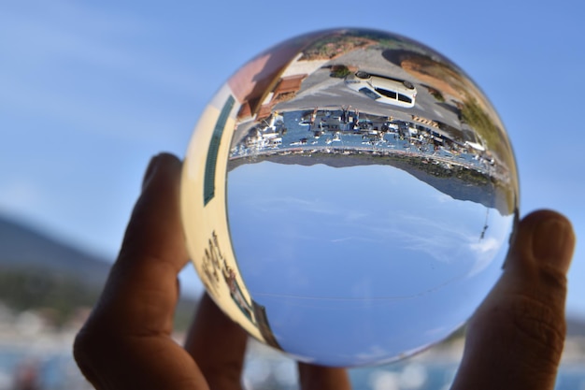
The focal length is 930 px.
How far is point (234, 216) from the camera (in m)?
0.234
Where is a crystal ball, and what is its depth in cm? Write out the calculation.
Pixel: (349, 197)
Opposite edges: (277, 346), (422, 46)
Size in the image = sqrt((422 - 277)^2 + (346 - 46)^2) = 333 px
Physical size: about 8.4 cm
Depth = focal length * physical size / size in the image = 930 * 8.4 / 333 = 23.5 cm
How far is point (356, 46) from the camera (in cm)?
24.5
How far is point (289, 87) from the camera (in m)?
0.234
